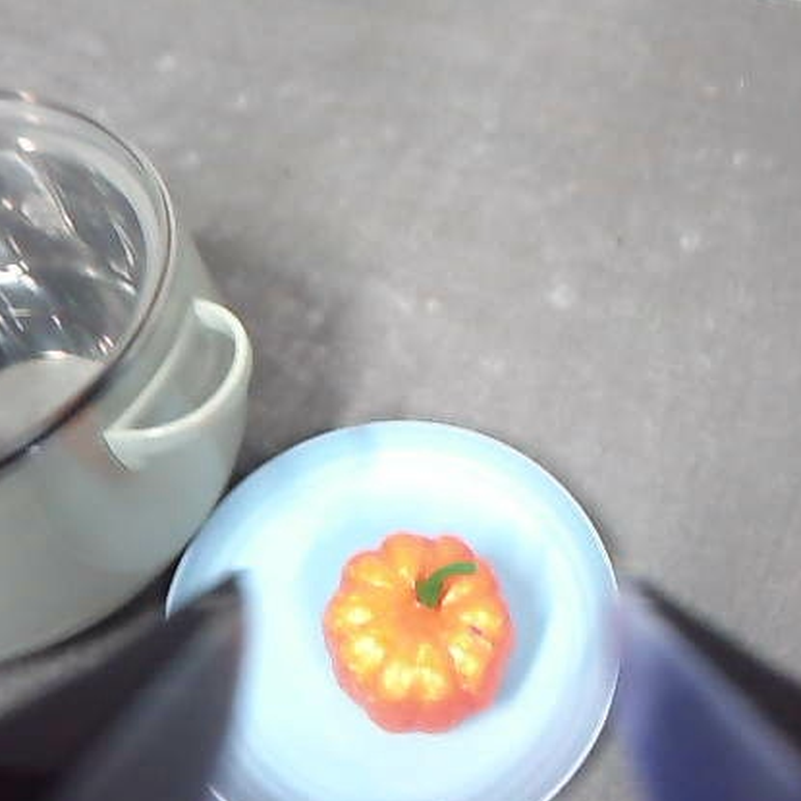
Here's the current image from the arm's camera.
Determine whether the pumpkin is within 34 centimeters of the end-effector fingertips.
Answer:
yes
